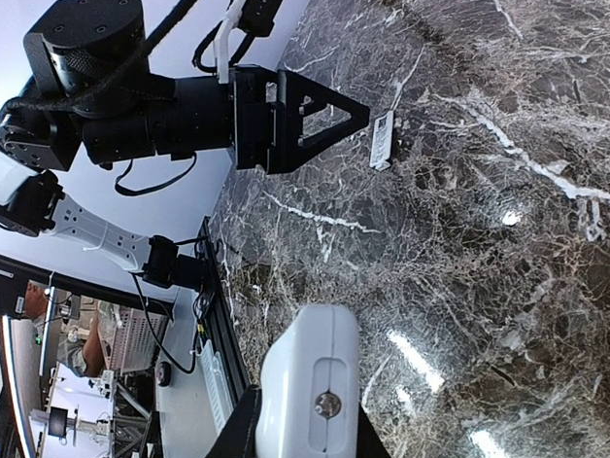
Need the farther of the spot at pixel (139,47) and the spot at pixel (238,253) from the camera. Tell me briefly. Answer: The spot at pixel (238,253), I'd say.
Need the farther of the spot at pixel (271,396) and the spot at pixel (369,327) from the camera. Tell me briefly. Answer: The spot at pixel (369,327), I'd say.
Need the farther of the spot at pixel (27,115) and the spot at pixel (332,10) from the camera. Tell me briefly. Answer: The spot at pixel (332,10), I'd say.
